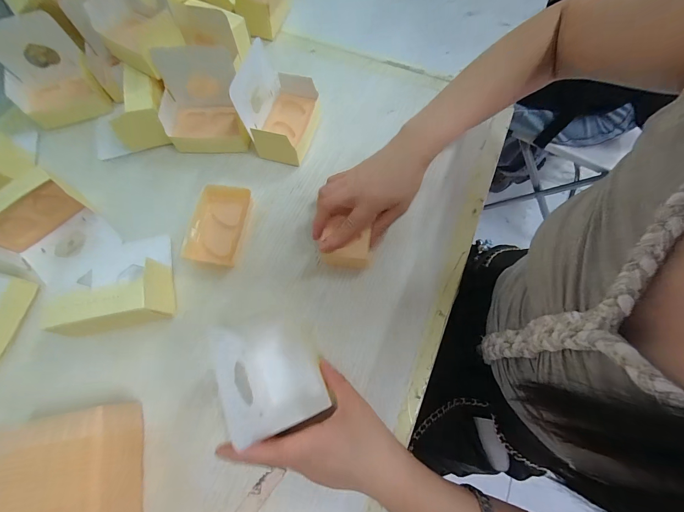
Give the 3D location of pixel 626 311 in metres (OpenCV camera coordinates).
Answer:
(0.173, 0.034, 0.187)

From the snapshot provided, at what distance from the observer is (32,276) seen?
0.363 metres

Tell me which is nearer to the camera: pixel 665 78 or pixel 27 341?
pixel 665 78

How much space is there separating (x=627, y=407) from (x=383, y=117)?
16.43 inches

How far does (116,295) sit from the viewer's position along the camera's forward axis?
298 mm

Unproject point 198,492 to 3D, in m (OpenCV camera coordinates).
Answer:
(-0.134, 0.222, 0.289)

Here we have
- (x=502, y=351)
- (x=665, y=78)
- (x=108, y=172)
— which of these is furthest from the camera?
(x=108, y=172)

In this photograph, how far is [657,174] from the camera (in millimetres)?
184

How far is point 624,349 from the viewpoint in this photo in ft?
0.608

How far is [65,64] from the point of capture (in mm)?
436

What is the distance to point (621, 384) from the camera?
0.189 meters

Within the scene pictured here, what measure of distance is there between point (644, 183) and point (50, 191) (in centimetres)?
55.6

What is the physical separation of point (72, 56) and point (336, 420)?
0.585 m

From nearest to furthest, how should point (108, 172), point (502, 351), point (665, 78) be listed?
point (665, 78) < point (502, 351) < point (108, 172)

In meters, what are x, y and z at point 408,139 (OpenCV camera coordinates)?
(0.072, -0.127, 0.335)

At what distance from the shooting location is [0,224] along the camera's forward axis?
34.6cm

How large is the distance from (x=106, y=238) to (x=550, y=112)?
2.987 feet

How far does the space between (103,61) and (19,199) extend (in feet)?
0.799

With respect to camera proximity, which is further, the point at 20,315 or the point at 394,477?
the point at 20,315

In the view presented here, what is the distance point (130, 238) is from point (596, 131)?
97.3 centimetres

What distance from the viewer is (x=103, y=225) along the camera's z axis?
39.5 cm

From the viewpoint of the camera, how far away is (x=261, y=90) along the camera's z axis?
0.395m
